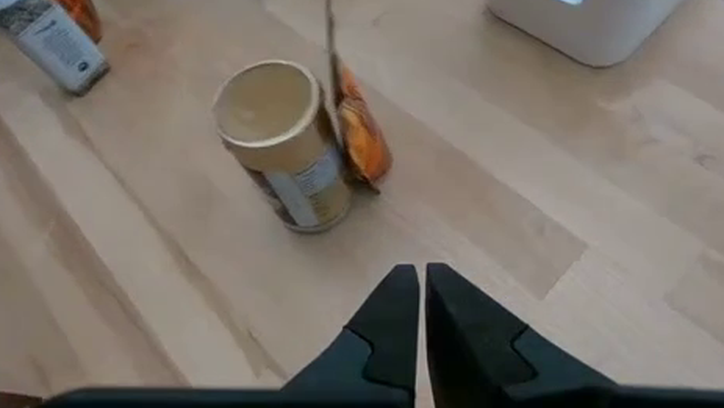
How far is the tan-topped tub at x=285, y=138 located from the brown pouch at x=355, y=130?

Approximately 0.057 m.

depth of the brown pouch at x=355, y=130

Approximately 0.297 m.

What depth does the camera see pixel x=645, y=258 at?

Approximately 0.304 m.

Work out how far the white-capped jar at x=32, y=19 is from pixel x=624, y=211.

Approximately 0.446 m.

Looking at this photo, is the tan-topped tub at x=285, y=138 or pixel x=676, y=211 farther from where the picture was taken?

Pixel x=676, y=211.

depth of pixel x=200, y=383

Approximately 0.315 m.

The white-capped jar at x=32, y=19 — depth?

Approximately 0.382 m.

